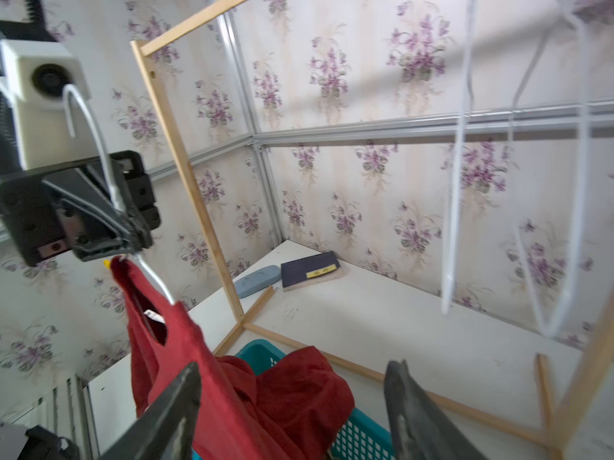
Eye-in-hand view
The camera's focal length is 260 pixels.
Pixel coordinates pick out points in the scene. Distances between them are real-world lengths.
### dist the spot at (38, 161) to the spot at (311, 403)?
About 38.5 cm.

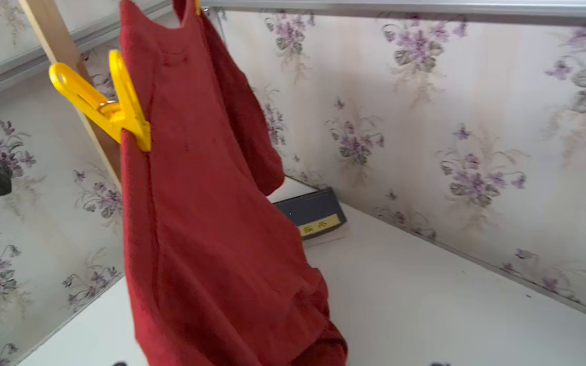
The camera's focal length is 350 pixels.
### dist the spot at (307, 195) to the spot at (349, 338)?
About 29.8 cm.

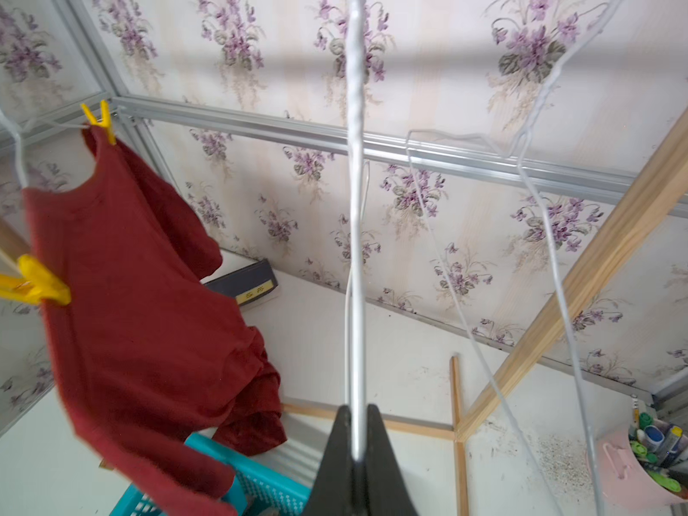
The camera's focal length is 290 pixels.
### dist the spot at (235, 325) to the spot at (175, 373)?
About 21.6 cm.

